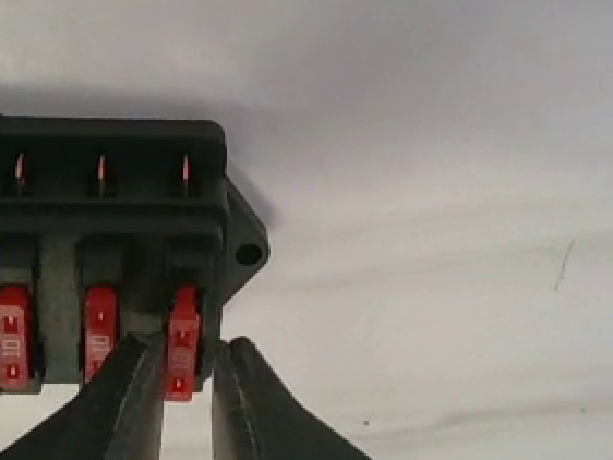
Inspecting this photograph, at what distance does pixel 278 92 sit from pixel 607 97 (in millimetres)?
67

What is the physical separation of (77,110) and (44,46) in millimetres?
14

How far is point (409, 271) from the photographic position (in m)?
0.195

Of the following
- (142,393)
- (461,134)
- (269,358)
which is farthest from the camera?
(269,358)

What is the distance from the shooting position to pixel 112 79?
0.159 metres

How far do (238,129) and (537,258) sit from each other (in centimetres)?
7.6

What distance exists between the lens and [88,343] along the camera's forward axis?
0.487 feet

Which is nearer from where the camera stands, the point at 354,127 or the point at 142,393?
the point at 142,393

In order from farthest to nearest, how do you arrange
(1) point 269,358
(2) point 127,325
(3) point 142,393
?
(1) point 269,358 → (2) point 127,325 → (3) point 142,393

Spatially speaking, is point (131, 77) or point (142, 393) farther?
point (131, 77)

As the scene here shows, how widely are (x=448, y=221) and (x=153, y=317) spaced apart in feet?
0.227

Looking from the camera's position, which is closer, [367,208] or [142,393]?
[142,393]

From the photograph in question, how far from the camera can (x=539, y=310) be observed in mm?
207

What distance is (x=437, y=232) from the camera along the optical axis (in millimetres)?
190

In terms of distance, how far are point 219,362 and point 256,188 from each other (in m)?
0.048

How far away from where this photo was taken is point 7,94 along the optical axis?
0.157 m

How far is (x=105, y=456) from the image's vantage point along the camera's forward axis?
3.41 inches

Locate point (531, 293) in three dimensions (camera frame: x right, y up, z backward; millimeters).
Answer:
(51, -15, -203)

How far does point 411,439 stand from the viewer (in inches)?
8.80

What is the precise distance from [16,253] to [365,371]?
0.317ft

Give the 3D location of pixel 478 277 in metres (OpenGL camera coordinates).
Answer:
(0.038, -0.011, -0.199)

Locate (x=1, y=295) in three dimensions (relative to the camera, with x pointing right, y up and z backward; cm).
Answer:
(-5.3, -1.1, -14.3)

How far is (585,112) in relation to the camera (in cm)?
18.1
